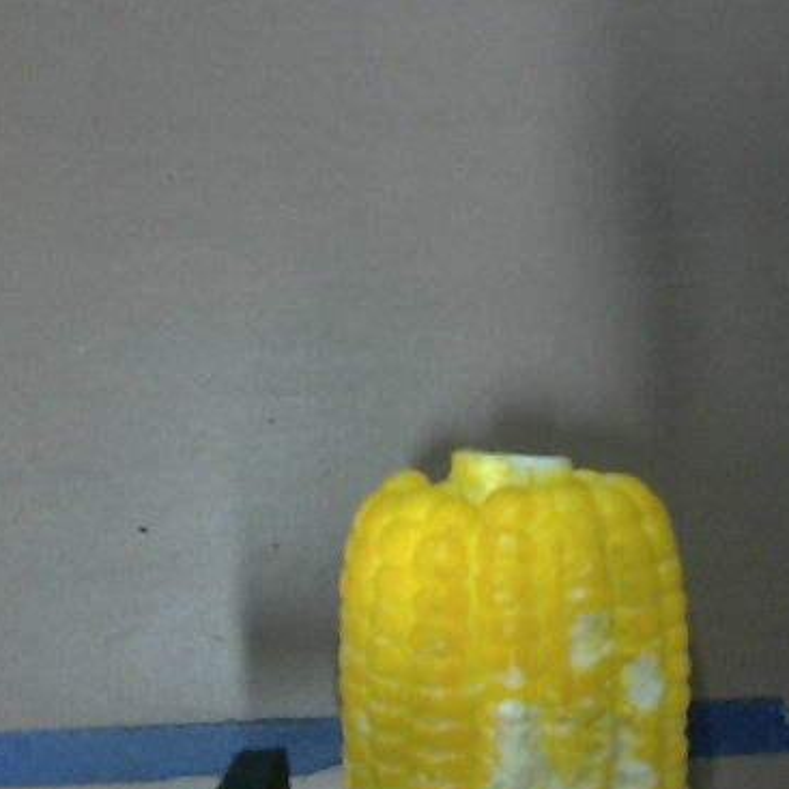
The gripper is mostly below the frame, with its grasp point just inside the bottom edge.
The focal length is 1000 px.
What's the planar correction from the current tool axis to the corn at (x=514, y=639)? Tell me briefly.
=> Just 1.1 centimetres left and 3.2 centimetres up.
